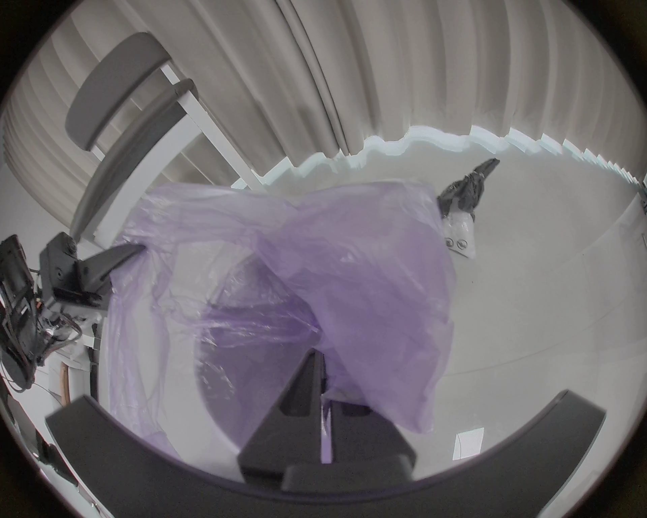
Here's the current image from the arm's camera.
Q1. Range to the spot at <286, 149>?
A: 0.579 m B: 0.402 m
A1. A: 0.579 m

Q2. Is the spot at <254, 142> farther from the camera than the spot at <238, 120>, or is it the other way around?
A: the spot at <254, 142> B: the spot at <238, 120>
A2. A: the spot at <254, 142>

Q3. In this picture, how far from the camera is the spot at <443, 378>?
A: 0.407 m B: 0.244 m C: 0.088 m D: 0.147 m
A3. B: 0.244 m

